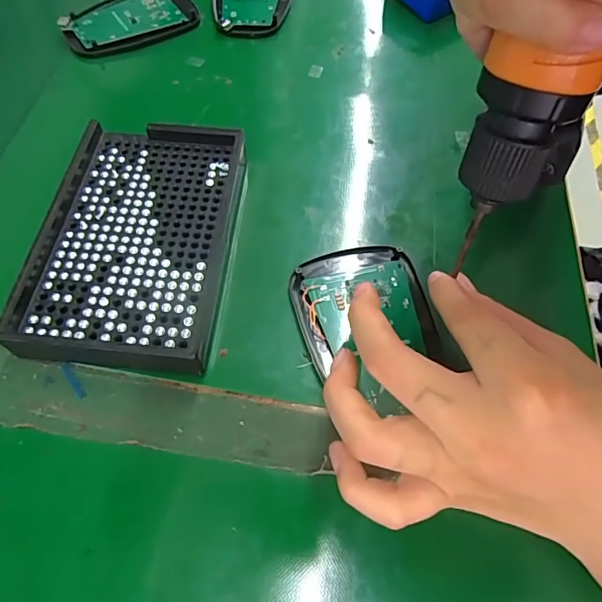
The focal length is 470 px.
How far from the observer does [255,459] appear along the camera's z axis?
0.206 m

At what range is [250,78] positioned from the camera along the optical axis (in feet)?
1.037

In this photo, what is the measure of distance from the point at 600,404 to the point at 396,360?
0.064 meters

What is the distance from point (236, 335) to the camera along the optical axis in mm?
232

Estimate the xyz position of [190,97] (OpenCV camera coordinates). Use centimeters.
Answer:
(-7.5, -13.9, 30.7)

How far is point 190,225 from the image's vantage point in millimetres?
243

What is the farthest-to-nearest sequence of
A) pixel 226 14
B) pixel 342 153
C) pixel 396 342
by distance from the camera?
pixel 226 14 > pixel 342 153 > pixel 396 342

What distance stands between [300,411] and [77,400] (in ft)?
0.335

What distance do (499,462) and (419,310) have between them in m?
0.092

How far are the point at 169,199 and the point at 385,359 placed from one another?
15.2 cm

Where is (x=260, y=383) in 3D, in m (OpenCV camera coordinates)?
(-0.019, 0.038, 0.223)

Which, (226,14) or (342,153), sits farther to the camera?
(226,14)

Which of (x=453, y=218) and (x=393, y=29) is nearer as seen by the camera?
(x=453, y=218)

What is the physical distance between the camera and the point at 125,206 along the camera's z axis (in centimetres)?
24.7

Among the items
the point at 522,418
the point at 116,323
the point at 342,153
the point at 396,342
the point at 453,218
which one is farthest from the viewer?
the point at 342,153

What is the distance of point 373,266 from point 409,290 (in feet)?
0.074

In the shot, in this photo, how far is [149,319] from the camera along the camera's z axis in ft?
0.716

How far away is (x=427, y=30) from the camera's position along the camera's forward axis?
1.121 ft

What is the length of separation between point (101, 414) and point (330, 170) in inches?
7.25

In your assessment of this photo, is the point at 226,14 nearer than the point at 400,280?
No

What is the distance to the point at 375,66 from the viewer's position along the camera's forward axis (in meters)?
0.323

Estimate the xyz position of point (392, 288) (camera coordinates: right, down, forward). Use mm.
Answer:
(46, -7, 238)

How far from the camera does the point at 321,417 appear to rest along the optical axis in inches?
8.49
